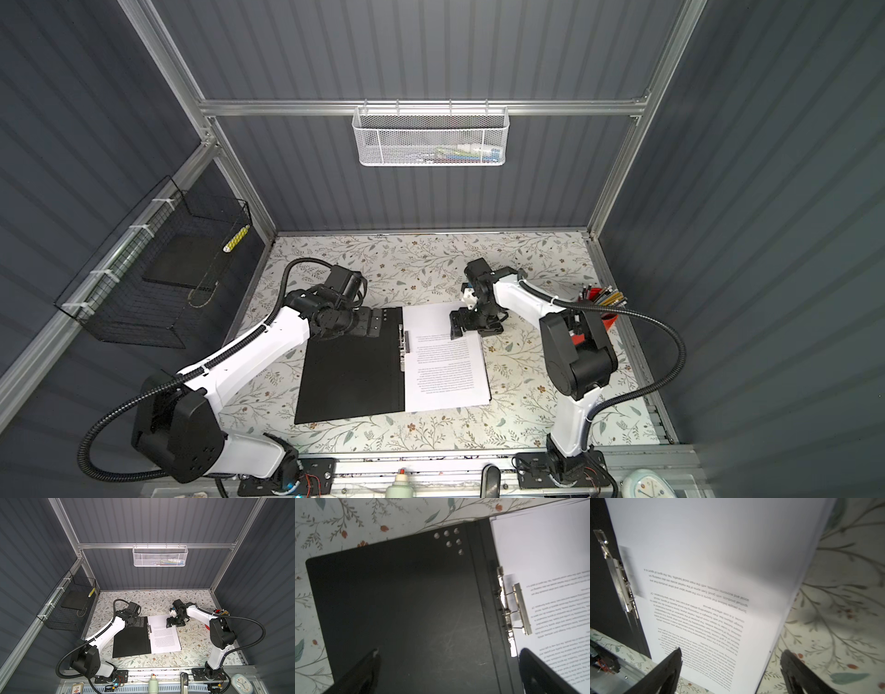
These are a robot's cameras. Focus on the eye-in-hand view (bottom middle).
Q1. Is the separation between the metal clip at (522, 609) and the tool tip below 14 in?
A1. Yes.

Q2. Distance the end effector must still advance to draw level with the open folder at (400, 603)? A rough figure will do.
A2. 4 in.

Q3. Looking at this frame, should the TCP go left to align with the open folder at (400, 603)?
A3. Yes.

